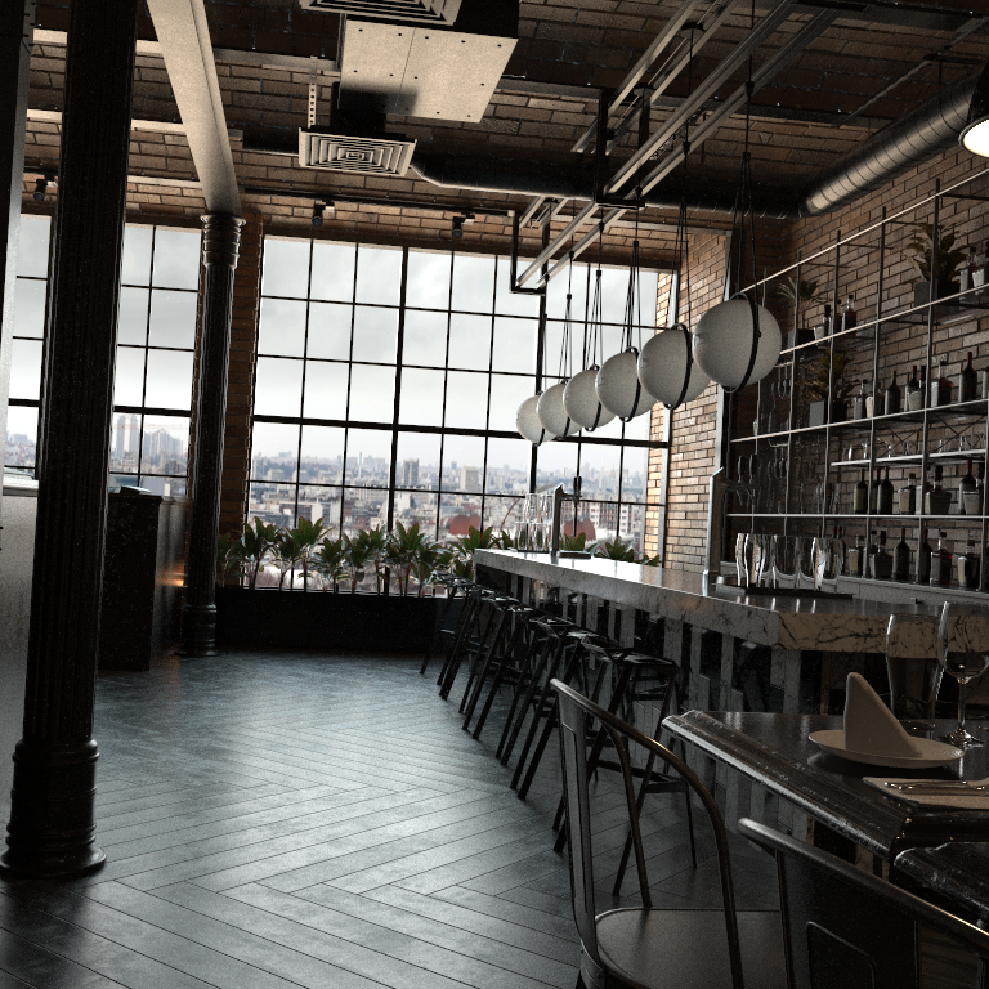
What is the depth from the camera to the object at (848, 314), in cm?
735.8
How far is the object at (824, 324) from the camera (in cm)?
767.9
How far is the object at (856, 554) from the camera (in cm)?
704.1
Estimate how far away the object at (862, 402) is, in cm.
710.8
